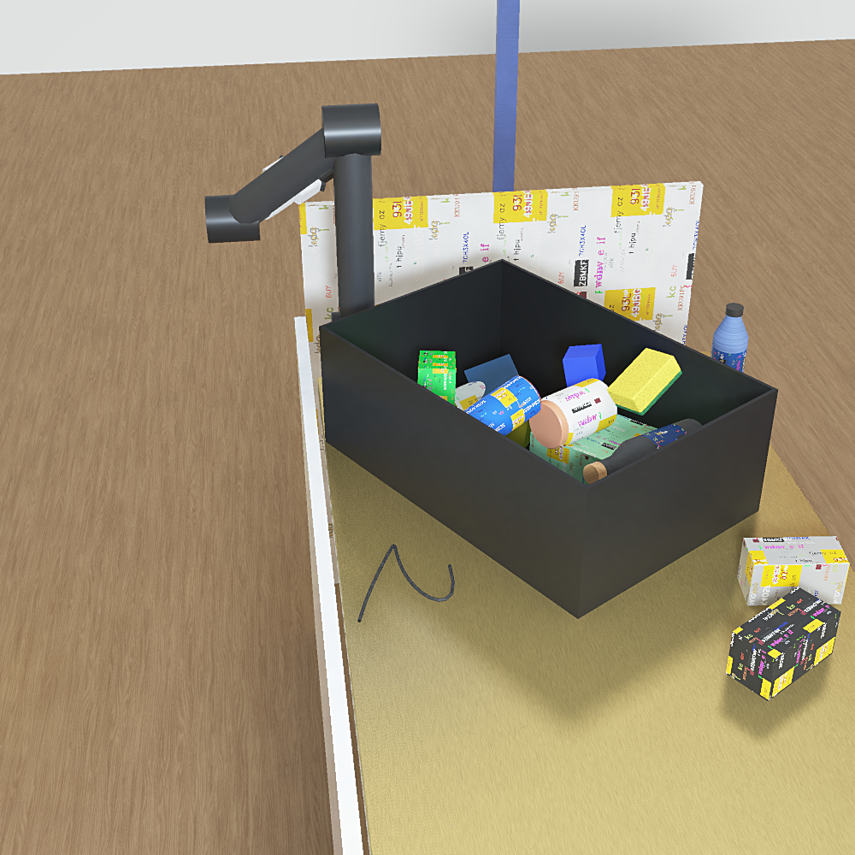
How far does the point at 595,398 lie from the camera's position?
6.508 ft

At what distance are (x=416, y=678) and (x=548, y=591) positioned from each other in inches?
9.75

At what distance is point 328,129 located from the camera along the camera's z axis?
199.9 cm

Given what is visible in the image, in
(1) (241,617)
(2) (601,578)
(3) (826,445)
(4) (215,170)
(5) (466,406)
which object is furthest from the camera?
(4) (215,170)

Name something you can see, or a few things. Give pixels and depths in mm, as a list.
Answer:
- box (792, 569): 1785 mm
- sponge (645, 381): 1947 mm

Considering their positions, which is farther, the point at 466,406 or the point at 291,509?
the point at 291,509

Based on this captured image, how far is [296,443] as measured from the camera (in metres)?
3.33

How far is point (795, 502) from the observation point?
2.03 metres

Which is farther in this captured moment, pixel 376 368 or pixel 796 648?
pixel 376 368

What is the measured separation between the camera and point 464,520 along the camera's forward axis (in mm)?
1935

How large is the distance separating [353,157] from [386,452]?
469 mm

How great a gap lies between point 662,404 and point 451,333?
0.41 m

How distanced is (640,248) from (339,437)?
0.76 m

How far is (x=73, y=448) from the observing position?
3.32 metres

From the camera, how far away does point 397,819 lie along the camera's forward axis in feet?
4.92

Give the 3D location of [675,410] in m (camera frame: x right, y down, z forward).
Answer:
(0.398, -0.027, 2.072)

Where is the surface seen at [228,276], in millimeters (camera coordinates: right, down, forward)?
(-646, -490, 4185)

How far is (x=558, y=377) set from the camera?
7.450 ft
